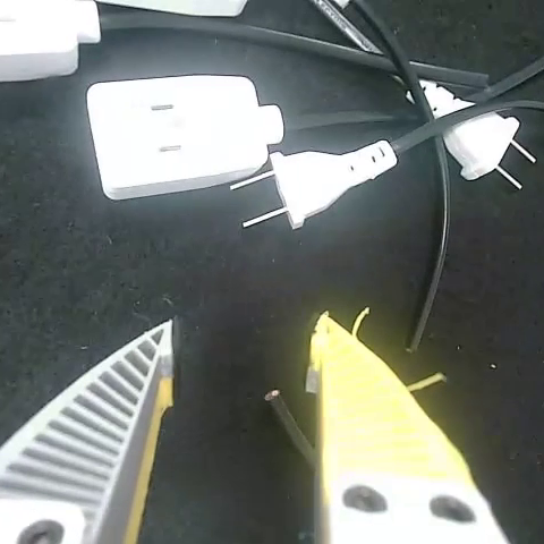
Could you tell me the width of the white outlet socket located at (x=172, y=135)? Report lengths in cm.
Around 3.2 centimeters.

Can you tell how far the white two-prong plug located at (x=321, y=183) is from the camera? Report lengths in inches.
Around 6.3 inches.

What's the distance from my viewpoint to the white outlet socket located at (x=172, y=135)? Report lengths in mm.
Around 147 millimeters.

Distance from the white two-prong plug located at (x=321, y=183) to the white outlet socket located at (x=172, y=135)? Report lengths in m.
Around 0.048 meters.

